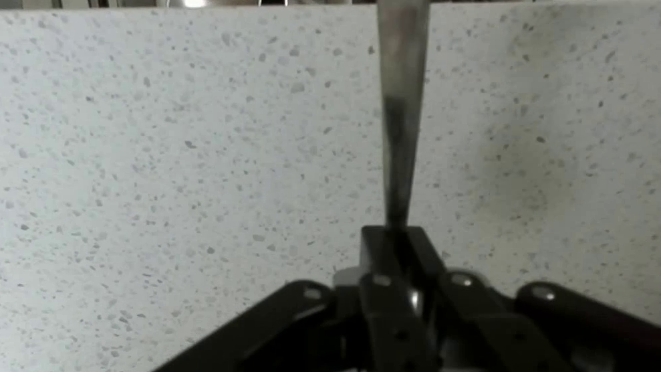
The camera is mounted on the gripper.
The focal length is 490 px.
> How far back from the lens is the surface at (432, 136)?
approximately 230 millimetres
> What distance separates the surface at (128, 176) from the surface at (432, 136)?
approximately 139 millimetres
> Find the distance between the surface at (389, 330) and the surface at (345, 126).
approximately 136 millimetres
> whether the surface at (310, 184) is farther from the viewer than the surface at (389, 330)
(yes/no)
yes
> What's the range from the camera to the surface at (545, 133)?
approximately 237 millimetres
